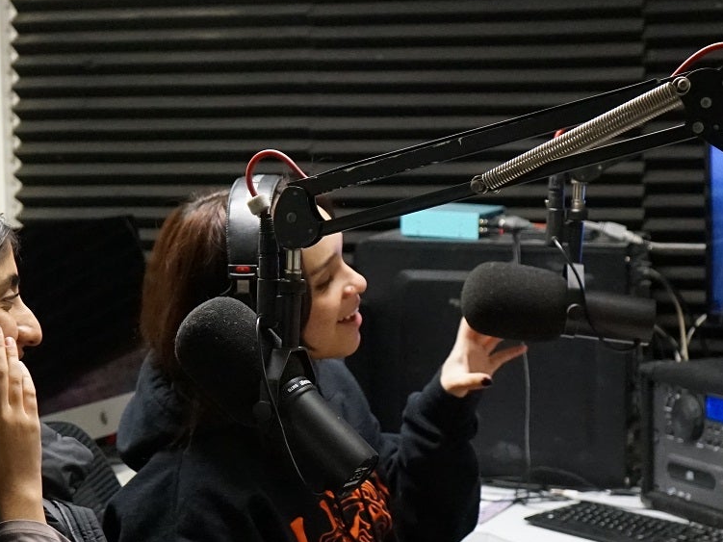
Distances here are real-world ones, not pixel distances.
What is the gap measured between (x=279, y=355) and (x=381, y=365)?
2.03 meters

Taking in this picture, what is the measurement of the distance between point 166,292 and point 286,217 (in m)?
1.11

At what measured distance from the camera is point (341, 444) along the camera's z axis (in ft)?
4.34

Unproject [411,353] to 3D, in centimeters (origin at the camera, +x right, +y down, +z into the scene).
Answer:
(10, 17, 338)

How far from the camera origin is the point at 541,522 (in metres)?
2.97

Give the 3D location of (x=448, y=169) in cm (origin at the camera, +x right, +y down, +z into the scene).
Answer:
(20, -23, 385)

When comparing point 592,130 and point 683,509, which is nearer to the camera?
point 592,130

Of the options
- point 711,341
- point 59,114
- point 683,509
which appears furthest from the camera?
point 59,114

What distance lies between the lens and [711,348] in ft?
11.5

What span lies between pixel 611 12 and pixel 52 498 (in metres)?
2.01

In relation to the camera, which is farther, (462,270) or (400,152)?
(462,270)

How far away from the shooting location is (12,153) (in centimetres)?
416

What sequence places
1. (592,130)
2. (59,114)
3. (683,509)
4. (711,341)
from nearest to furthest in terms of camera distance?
(592,130) < (683,509) < (711,341) < (59,114)

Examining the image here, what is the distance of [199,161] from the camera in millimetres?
4030

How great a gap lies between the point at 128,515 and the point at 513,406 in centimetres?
118

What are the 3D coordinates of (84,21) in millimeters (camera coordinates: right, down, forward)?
(-679, -610, 4064)

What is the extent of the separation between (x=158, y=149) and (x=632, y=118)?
9.54 ft

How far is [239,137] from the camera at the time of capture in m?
3.99

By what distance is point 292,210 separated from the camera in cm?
139

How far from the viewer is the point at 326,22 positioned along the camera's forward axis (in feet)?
12.8

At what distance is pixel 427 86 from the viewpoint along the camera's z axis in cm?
382

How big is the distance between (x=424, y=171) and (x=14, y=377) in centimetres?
193

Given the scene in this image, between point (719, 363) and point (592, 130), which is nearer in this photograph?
point (592, 130)
